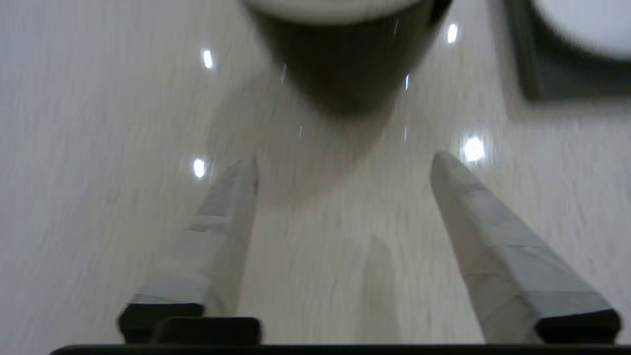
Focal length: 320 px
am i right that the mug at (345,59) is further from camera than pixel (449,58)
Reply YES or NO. NO
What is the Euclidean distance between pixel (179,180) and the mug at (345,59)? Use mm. 130
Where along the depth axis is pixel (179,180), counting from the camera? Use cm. 20.6
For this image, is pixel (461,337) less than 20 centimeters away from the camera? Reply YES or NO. YES
